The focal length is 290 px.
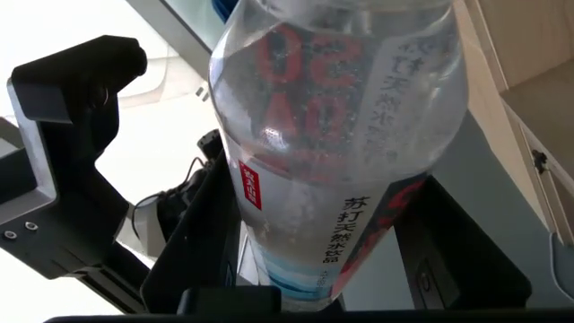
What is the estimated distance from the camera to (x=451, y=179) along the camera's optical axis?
5.066ft

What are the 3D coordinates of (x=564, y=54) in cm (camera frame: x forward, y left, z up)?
(59.9, -58.0, 21.7)

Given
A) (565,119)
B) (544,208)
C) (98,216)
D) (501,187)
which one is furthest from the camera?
(501,187)

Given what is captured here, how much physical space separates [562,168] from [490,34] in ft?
0.974

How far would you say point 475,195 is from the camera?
54.94 inches

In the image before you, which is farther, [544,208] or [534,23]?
[544,208]

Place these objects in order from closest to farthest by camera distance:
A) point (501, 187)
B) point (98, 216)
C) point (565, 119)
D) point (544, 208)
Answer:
1. point (98, 216)
2. point (565, 119)
3. point (544, 208)
4. point (501, 187)

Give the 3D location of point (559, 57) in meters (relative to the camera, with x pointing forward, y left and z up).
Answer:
(0.604, -0.574, 0.212)

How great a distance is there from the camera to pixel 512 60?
0.623m

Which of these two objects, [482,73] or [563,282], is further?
[563,282]

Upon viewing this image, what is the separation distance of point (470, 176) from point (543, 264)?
0.548 meters

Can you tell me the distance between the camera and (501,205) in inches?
50.44

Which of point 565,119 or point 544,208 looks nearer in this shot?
point 565,119

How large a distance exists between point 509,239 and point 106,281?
4.650 feet

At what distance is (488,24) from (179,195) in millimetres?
719

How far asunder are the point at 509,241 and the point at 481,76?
0.815 m

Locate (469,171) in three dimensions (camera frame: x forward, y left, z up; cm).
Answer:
(151.3, -96.7, -6.7)

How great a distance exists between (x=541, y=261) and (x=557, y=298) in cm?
13.3

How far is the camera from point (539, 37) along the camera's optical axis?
23.09 inches

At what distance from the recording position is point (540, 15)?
564 millimetres

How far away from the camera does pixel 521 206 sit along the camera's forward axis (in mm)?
1210

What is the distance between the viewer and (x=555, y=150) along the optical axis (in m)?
0.543

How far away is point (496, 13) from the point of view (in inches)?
22.59
